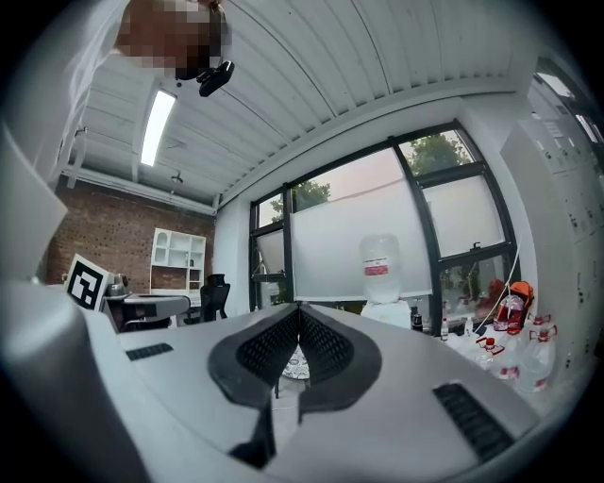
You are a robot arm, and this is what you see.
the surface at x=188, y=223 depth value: 264.1 cm
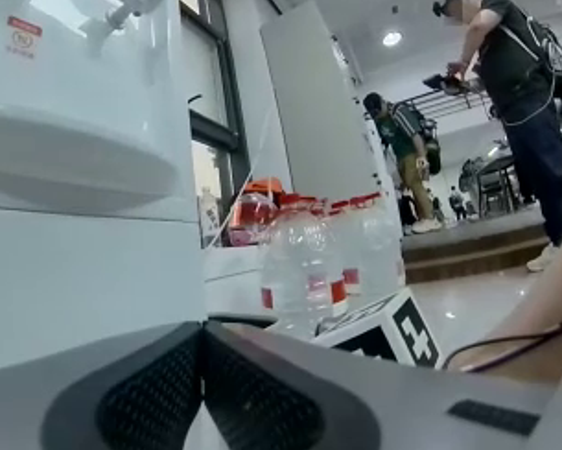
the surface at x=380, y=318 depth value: 17.6 cm
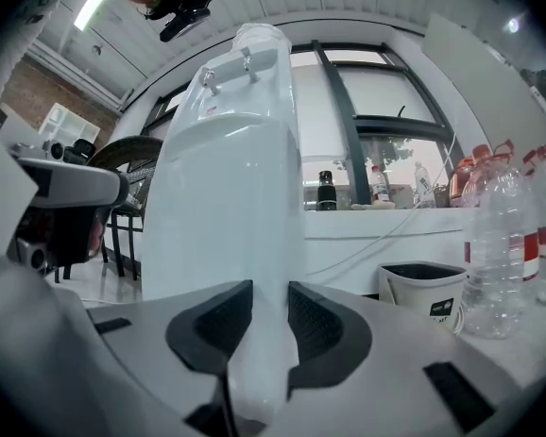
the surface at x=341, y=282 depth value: 41.7 cm
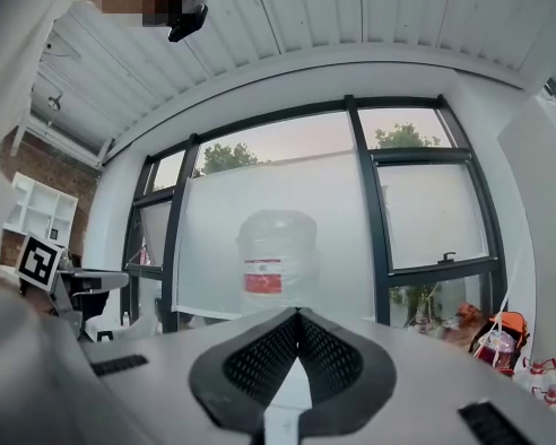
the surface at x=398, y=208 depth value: 95.3 cm
